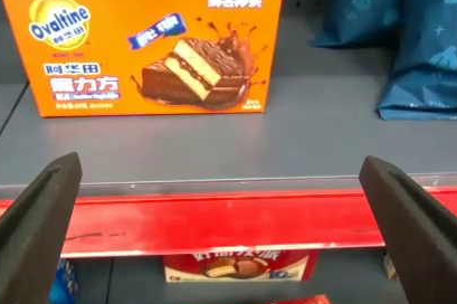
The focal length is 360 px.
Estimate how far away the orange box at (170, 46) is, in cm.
25.3
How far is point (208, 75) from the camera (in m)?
0.272
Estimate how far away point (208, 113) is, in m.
0.295
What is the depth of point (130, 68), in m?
0.266
